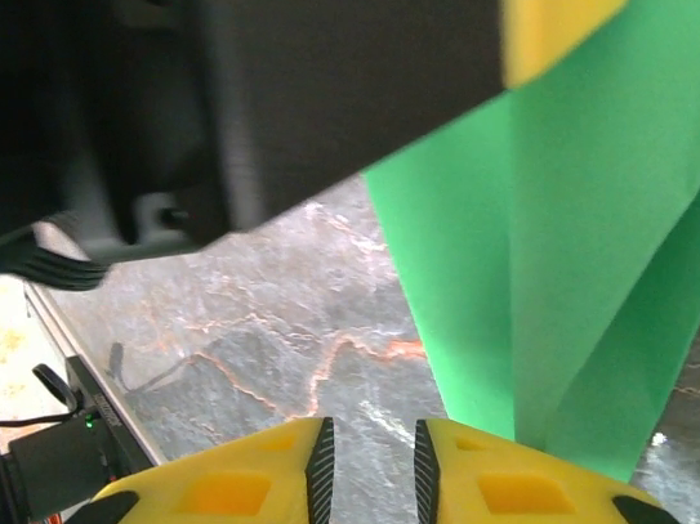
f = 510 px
pixel (408,366) depth from viewpoint:
13.9 cm
pixel (589,156) z distance from camera:
8.6 cm
depth order pixel (527,264) vs pixel (261,380) - farther:
Pixel (261,380)
straight-line distance pixel (589,156) to pixel (433,357):
6.5 cm
estimated depth of pixel (433,357):
12.9 cm
